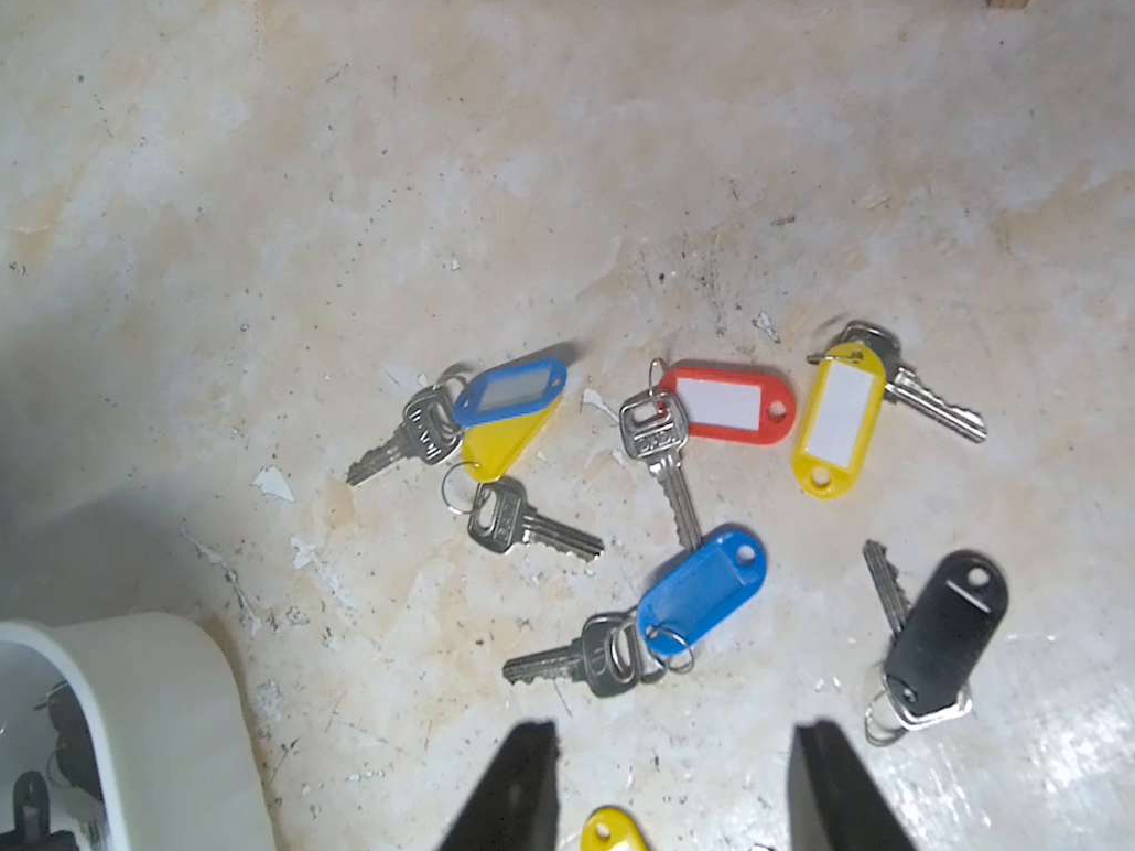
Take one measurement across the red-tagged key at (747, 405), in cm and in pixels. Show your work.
Actual size ~ 4.0 cm
Edges: (677, 397), (796, 411)
Size in pixels = sqrt((796 - 677)**2 + (411 - 397)**2) = 120 px
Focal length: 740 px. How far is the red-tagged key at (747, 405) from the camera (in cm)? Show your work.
Depth = focal length * actual size / size in pixels = 740 * 4.0 / 120 = 24.7 cm
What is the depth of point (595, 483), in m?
0.267
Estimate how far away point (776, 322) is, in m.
0.254
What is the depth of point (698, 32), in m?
0.270
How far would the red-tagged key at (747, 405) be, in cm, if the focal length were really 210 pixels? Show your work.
Depth = focal length * actual size / size in pixels = 210 * 4.0 / 120 = 7.0 cm
